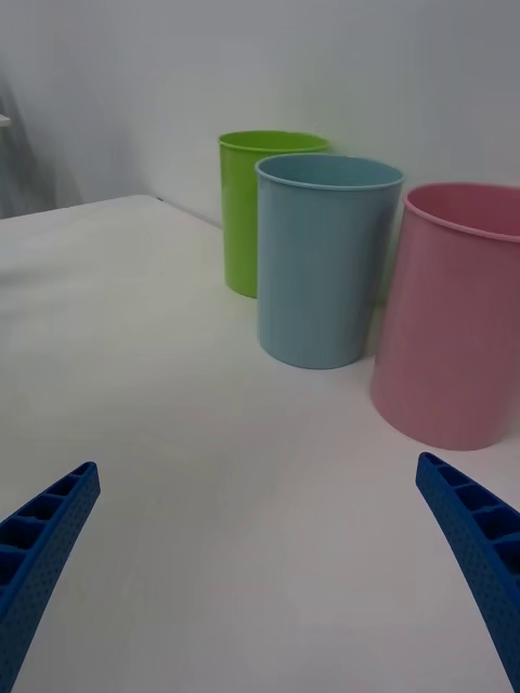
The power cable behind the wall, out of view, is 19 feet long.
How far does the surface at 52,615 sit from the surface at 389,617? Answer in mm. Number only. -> 238
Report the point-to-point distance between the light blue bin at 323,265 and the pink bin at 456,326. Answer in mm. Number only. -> 155
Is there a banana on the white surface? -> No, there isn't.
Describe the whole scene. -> Three open-topped bins, one green, one light blue and one pink, stand on a white surface near a pale wall. The two blue fingers of a gripper reach in from the bottom corners, with nothing held between them.
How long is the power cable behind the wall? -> The power cable is 19 feet long.
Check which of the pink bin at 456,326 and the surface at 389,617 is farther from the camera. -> pink bin at 456,326
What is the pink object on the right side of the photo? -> It is a round, open-topped bin.
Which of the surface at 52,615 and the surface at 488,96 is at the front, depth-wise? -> surface at 52,615
